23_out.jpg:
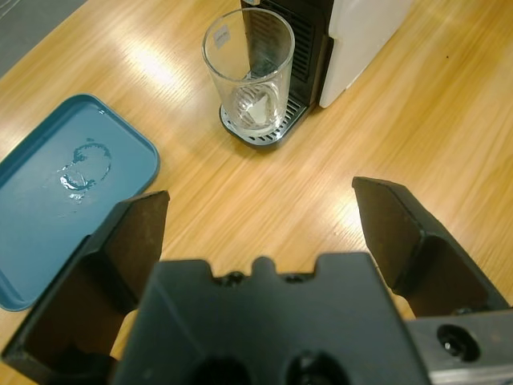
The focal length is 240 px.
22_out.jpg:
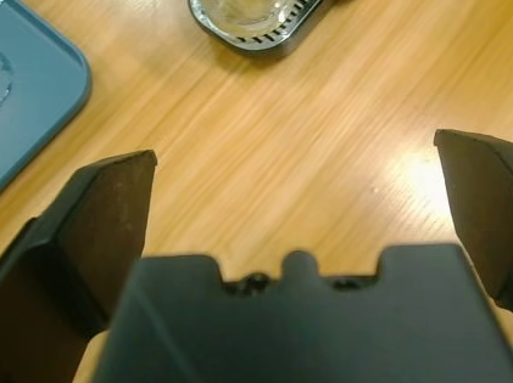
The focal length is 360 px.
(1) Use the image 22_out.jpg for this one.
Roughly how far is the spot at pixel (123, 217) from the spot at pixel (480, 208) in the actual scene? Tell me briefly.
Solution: Around 0.095 metres, point to point.
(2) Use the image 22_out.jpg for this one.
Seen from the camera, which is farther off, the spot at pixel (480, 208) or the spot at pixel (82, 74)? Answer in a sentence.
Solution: The spot at pixel (82, 74) is deeper.
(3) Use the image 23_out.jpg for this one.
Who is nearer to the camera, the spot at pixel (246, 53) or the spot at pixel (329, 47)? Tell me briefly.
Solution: Should be the spot at pixel (329, 47).
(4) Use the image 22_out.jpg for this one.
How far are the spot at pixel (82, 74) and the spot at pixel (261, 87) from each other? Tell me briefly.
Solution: Around 0.131 metres, point to point.
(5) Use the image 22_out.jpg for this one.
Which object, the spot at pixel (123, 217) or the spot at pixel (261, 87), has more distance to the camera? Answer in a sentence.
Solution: The spot at pixel (261, 87) is further.
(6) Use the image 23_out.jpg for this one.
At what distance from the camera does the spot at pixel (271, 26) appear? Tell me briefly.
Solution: Depth: 0.197 metres.
